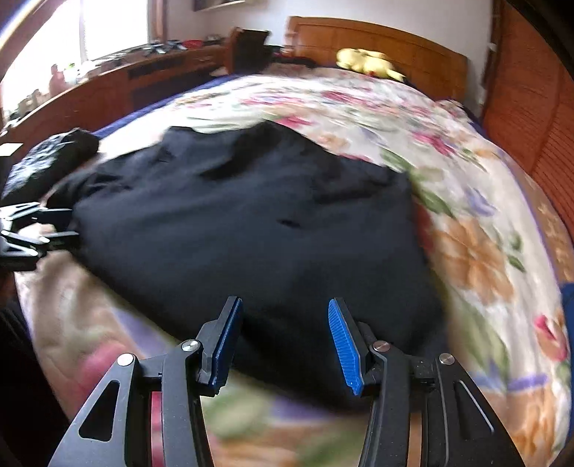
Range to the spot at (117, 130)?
Somewhere near 55.6 cm.
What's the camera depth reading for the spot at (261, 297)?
The depth is 14.9 cm.
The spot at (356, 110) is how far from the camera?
About 67.4 cm.
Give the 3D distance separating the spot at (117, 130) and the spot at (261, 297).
78.7 cm or so.
